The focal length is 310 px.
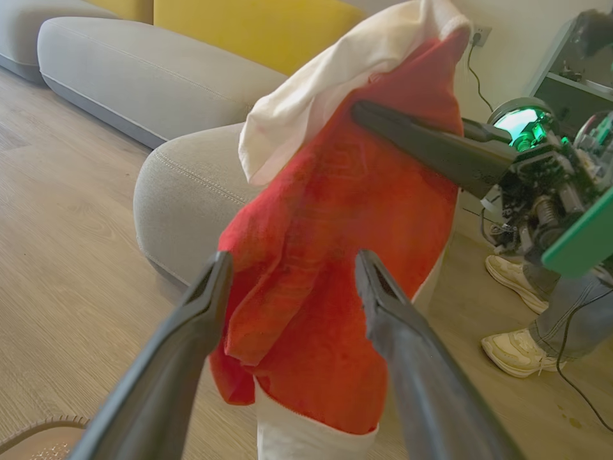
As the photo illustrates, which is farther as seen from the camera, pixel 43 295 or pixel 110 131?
pixel 110 131

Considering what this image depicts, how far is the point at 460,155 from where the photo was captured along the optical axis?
0.514 ft

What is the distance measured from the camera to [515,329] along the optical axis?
3.071ft

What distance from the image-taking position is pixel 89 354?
577mm

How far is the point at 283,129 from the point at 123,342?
2.083ft

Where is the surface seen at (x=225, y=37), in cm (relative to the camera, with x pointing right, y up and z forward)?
(-38.0, 90.2, 141.5)

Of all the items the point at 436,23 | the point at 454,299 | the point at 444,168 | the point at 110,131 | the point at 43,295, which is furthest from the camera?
the point at 110,131

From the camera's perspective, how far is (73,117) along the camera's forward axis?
125.1 centimetres

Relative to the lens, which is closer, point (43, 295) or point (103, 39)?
point (43, 295)

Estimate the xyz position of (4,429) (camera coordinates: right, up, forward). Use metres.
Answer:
(-0.464, -0.308, 0.455)

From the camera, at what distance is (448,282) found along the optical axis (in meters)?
1.035

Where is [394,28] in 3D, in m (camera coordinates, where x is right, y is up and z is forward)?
(0.037, 0.086, 0.129)

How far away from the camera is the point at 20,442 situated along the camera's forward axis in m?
0.343

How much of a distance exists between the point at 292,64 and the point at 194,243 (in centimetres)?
107.2

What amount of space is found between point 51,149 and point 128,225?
0.502 metres

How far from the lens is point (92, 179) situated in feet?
3.207

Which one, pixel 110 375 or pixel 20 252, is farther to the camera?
pixel 20 252

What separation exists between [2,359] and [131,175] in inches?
26.42

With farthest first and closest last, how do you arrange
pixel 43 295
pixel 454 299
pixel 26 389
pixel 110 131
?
1. pixel 110 131
2. pixel 454 299
3. pixel 43 295
4. pixel 26 389

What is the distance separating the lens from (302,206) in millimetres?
167

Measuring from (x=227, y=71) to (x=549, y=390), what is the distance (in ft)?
4.523

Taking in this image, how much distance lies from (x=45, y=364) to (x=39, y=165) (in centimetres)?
72.4

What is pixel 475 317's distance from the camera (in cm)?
93.4
